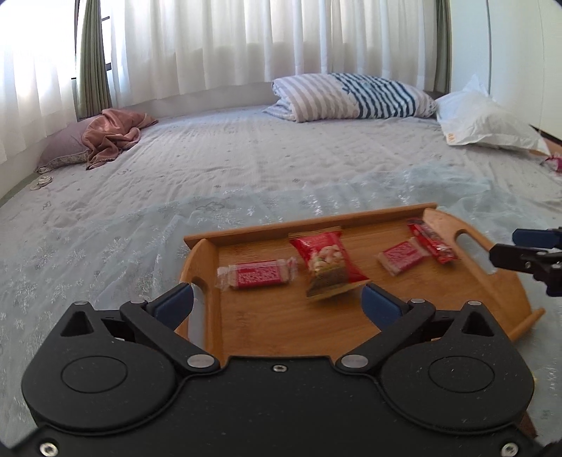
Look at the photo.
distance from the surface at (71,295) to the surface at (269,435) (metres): 0.341
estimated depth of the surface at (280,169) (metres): 0.562
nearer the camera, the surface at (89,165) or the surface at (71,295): surface at (71,295)
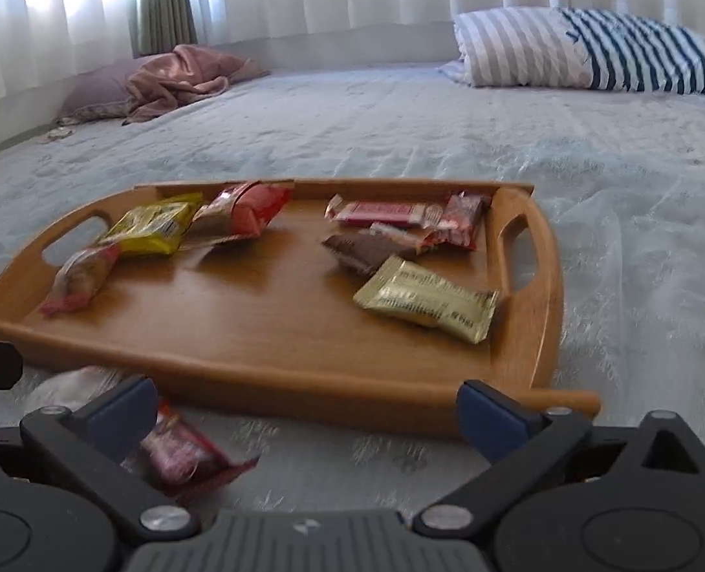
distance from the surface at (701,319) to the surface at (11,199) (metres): 0.765
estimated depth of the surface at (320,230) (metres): 0.356
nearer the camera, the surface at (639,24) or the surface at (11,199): surface at (11,199)
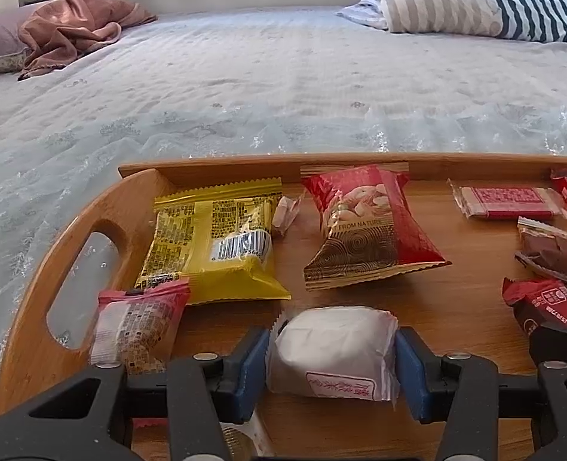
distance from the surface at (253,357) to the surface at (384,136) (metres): 0.287
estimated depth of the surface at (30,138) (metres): 0.446
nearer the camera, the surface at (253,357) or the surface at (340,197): surface at (253,357)
